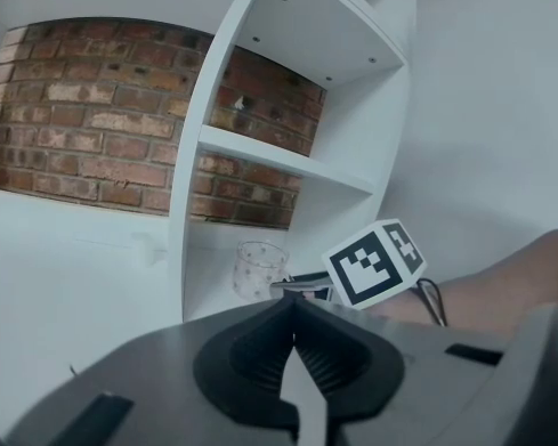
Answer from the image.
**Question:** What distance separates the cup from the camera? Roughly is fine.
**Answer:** about 27cm

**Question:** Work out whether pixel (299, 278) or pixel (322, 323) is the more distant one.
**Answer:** pixel (299, 278)

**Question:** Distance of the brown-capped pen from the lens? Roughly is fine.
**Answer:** not visible

